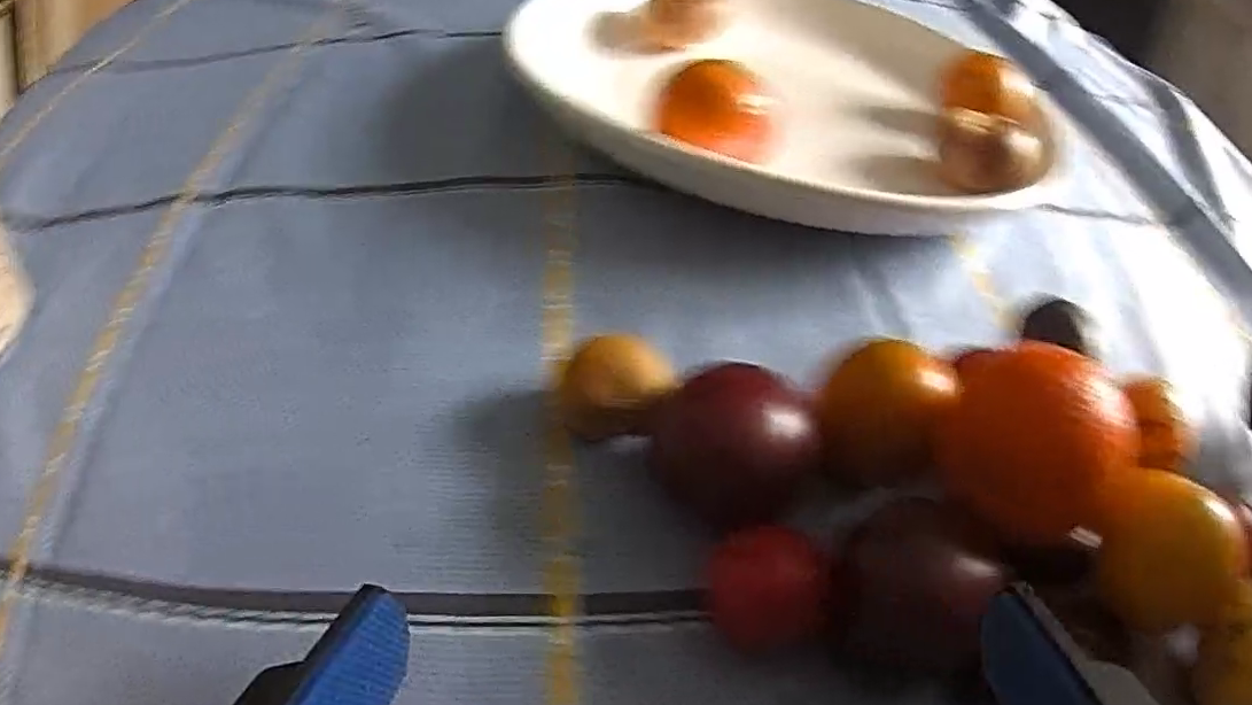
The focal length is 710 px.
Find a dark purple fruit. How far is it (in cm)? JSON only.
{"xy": [732, 451], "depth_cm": 14.9}
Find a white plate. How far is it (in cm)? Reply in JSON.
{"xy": [853, 72], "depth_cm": 36.1}
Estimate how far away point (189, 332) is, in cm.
18.4
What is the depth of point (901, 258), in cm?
25.3
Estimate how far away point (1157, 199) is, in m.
0.339
